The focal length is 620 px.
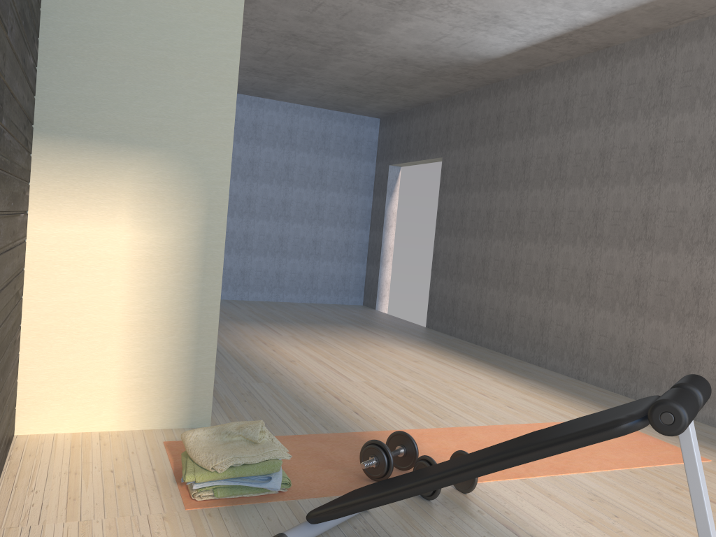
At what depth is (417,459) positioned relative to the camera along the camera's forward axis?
8.45 feet

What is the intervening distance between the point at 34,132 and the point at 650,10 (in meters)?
3.95

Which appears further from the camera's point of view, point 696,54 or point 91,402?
point 696,54

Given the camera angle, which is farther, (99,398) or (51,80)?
(99,398)

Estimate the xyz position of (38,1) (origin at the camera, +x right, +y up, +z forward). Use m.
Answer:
(-1.32, 1.10, 2.57)

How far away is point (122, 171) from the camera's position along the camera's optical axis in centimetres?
289

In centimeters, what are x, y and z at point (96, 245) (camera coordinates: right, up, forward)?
(-121, 11, 287)

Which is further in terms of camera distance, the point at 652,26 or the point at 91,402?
the point at 652,26

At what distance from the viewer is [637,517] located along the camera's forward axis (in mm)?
2528

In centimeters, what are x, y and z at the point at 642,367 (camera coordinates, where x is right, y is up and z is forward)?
(212, -74, 461)

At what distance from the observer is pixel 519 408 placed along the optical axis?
4.09m

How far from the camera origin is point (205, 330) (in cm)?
311

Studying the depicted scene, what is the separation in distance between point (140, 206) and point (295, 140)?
232 inches

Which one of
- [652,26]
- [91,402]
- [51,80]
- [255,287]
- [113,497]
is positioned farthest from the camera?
[255,287]

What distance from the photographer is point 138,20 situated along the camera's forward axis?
9.39 feet

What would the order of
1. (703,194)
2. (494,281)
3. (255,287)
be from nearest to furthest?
(703,194) < (494,281) < (255,287)

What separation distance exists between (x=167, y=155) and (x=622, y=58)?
3.81 metres

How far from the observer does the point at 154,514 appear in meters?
2.18

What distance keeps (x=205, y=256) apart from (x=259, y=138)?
5.64 m

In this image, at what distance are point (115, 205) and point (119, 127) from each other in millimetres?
362

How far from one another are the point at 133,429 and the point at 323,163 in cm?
627

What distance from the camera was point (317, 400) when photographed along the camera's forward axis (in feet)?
12.6

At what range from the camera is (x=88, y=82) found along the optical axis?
9.19 ft
